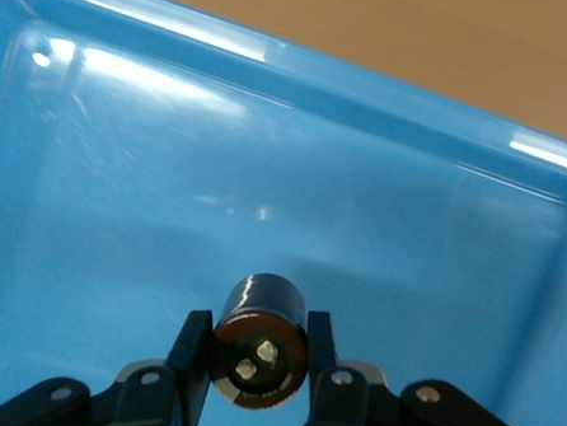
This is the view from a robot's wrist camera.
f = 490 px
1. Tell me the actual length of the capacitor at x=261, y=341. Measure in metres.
about 0.042 metres
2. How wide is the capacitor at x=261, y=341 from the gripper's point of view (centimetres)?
about 2.6 centimetres
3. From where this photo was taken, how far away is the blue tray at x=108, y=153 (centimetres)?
about 23.4 centimetres
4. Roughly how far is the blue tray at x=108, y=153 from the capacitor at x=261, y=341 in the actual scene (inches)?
about 5.3 inches
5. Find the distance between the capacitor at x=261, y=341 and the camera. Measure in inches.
about 5.5 inches
